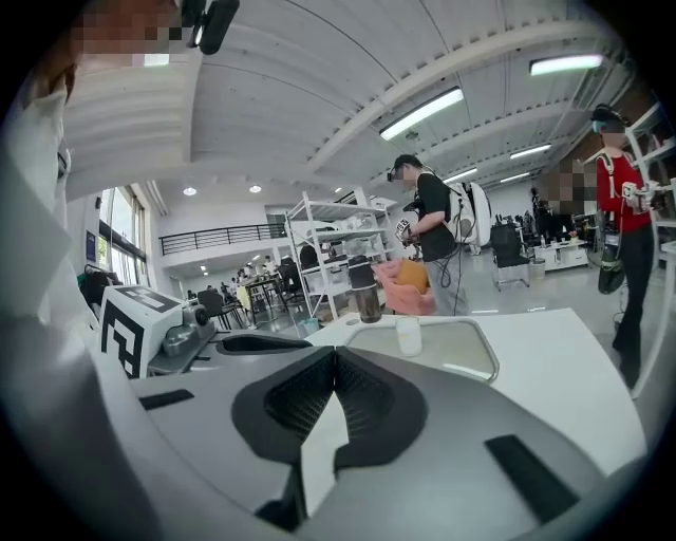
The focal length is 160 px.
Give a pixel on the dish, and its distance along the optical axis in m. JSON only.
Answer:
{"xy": [465, 351], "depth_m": 0.266}

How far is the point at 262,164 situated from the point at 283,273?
2511mm

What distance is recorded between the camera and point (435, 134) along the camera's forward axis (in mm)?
2244

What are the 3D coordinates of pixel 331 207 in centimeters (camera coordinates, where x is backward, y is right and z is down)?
(-233.5, -9.2, -92.9)

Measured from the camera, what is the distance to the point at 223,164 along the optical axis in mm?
1747

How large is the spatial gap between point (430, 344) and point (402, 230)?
0.968m

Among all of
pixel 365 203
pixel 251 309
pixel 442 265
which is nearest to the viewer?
pixel 442 265

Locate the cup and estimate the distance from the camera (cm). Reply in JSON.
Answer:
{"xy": [407, 334], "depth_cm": 31.7}

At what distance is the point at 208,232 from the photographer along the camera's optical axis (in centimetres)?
604.2

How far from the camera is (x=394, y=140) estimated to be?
240.2cm

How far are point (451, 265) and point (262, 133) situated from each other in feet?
8.710

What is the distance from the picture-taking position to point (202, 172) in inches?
65.54

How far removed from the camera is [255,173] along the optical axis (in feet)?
7.397

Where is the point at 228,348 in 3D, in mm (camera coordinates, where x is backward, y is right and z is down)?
(-138, -113, 83)

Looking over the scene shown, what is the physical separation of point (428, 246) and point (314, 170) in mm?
2556

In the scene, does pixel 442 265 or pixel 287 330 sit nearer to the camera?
pixel 442 265

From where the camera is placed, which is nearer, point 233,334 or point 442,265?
point 233,334

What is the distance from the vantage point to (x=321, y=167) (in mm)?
2915

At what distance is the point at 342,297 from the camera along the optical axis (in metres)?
2.404
